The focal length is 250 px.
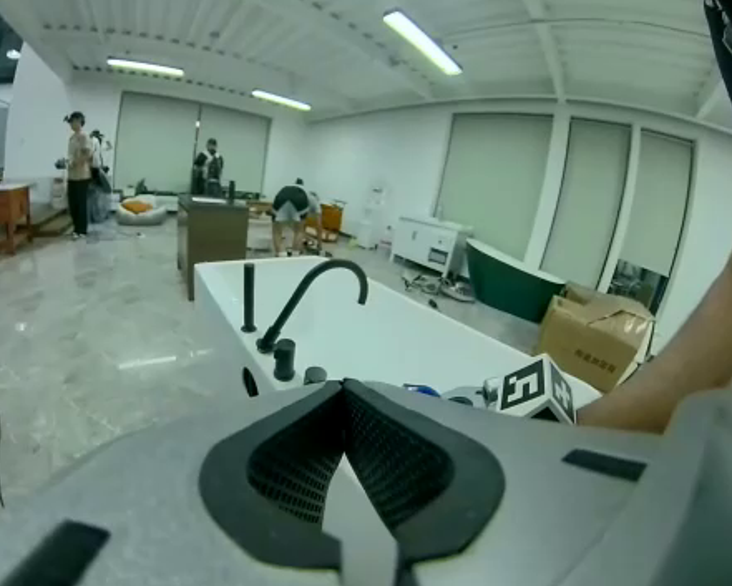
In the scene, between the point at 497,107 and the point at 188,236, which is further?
the point at 497,107

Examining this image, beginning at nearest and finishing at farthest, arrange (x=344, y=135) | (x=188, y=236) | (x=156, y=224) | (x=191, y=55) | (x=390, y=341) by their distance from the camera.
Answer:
(x=390, y=341)
(x=188, y=236)
(x=191, y=55)
(x=156, y=224)
(x=344, y=135)

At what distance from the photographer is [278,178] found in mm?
5589

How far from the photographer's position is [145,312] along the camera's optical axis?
1.39m

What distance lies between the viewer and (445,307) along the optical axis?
2.68 metres

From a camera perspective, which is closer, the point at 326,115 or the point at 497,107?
the point at 497,107

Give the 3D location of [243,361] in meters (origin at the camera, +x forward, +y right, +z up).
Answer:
(0.612, -0.318, -0.187)

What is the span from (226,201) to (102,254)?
1774mm

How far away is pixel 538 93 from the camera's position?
2.28 m

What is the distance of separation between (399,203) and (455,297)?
2193 mm

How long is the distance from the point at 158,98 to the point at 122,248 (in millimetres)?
3861

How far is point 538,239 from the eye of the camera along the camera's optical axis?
3.00 meters

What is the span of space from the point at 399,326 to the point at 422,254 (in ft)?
9.09

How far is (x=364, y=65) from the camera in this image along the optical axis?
275.4 centimetres

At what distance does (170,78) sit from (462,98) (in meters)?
5.56

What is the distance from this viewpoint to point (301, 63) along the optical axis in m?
2.79

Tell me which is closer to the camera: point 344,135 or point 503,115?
point 503,115

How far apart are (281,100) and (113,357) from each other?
459.2 cm

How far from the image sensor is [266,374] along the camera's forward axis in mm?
512

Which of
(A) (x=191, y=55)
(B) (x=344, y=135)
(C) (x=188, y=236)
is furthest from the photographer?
(B) (x=344, y=135)

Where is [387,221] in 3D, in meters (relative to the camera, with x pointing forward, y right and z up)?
(4.531, 0.417, 1.313)

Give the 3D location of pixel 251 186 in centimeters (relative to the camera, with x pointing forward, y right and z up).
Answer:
(534.5, -277.1, 256.8)

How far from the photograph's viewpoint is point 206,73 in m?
2.95
